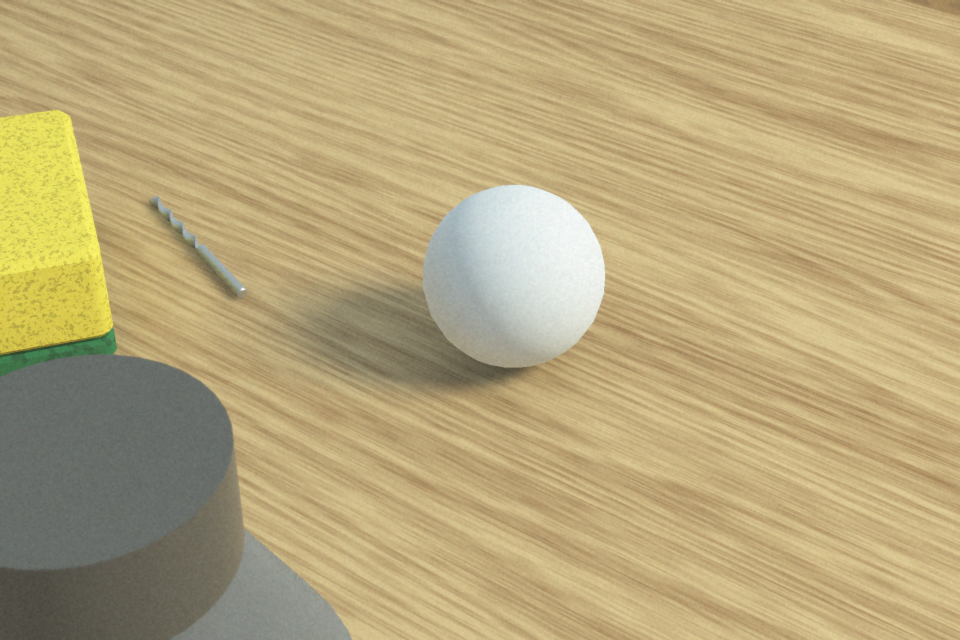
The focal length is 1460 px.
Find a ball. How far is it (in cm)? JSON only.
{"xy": [513, 276], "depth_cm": 32.1}
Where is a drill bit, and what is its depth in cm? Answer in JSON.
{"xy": [202, 250], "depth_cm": 38.2}
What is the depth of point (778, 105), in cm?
45.5
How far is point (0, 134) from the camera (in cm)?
37.2
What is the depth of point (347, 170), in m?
0.420
